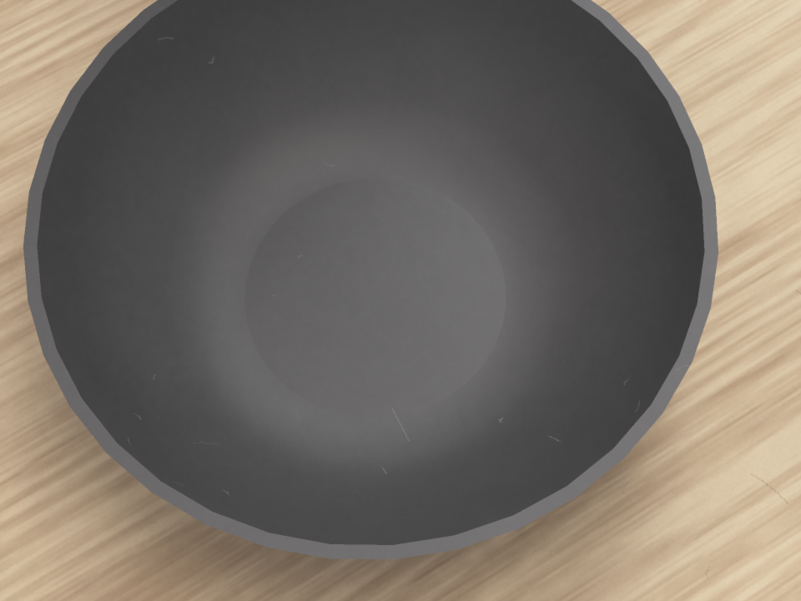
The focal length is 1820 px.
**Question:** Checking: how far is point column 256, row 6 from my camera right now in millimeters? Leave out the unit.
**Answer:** 431

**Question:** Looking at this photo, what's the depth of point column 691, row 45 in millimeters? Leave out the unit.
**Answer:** 464

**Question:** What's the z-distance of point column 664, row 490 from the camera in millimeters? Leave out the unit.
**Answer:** 418

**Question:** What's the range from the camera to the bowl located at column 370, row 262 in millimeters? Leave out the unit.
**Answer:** 437

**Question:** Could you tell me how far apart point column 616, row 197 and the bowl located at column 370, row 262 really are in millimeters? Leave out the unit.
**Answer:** 61

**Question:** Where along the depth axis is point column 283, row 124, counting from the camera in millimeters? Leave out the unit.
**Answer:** 445

